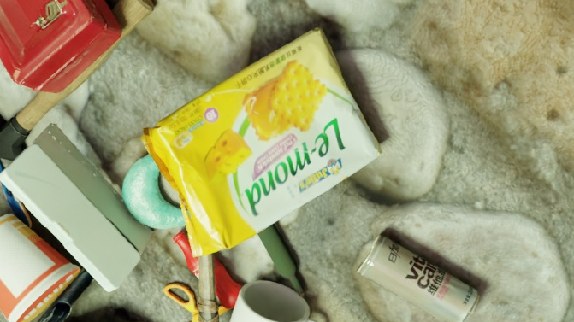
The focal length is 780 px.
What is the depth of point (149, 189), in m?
0.996
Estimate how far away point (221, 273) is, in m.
1.010
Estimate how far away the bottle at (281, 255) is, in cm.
98.8
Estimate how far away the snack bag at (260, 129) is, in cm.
85.1
